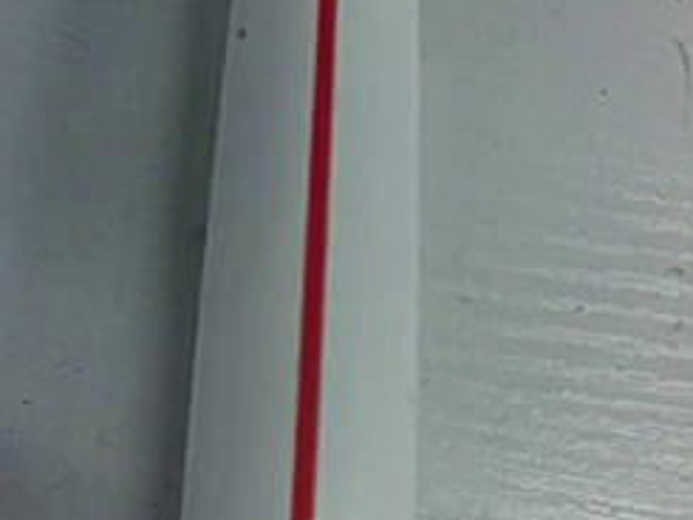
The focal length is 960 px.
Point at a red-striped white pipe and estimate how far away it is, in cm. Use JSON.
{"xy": [301, 459], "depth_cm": 10.0}
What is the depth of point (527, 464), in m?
0.113
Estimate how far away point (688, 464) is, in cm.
11.3
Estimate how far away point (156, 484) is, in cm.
11.1
